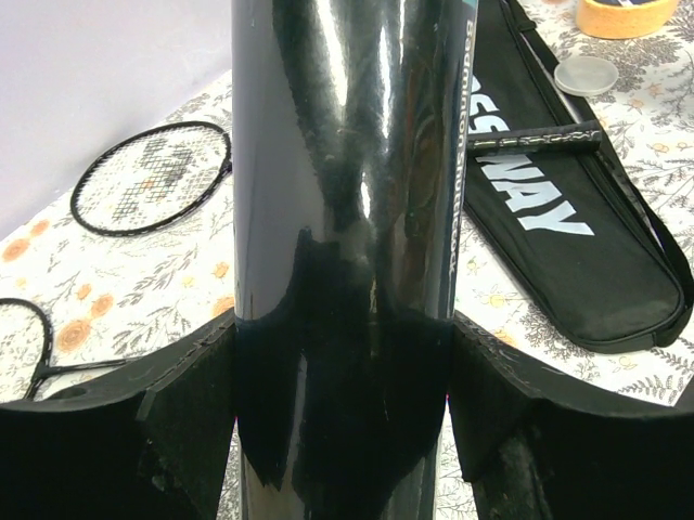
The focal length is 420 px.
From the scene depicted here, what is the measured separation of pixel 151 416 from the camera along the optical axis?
0.077 m

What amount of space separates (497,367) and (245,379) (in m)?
0.065

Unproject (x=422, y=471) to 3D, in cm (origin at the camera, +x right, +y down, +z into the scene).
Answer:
(2.0, 5.8, 11.6)

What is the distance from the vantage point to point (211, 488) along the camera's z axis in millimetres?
115

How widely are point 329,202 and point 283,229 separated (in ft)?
0.042

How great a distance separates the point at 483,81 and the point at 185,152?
401mm

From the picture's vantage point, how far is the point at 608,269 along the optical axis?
0.334m

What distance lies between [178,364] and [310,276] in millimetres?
35

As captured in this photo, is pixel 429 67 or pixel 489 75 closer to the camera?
pixel 429 67

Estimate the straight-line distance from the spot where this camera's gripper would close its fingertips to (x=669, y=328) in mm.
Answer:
276

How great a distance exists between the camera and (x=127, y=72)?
1.952ft

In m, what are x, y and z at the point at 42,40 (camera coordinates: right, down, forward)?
(-0.374, -0.273, 0.512)

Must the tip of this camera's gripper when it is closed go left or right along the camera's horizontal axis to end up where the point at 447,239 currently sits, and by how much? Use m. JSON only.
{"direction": "right", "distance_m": 0.027}

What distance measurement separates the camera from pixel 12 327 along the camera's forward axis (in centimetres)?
47.9

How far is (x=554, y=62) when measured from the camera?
0.510 metres

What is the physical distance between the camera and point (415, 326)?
10.4 cm

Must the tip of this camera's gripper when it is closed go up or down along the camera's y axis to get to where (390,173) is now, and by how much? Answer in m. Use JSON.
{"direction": "up", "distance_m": 0.039}

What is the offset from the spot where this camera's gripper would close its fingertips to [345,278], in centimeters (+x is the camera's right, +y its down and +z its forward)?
(0.1, -1.6, -5.2)

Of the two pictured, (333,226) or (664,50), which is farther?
(664,50)

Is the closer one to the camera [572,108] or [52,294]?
[572,108]

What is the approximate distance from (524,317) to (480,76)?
321mm

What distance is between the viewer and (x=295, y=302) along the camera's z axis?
3.94 inches

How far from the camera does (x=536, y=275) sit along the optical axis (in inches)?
13.71

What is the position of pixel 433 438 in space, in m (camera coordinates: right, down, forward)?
(0.024, 0.049, 0.117)

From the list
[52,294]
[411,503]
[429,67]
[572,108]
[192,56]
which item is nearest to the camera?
[429,67]

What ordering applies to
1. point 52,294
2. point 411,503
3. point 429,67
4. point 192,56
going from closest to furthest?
point 429,67, point 411,503, point 52,294, point 192,56

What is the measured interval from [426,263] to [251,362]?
0.053 meters
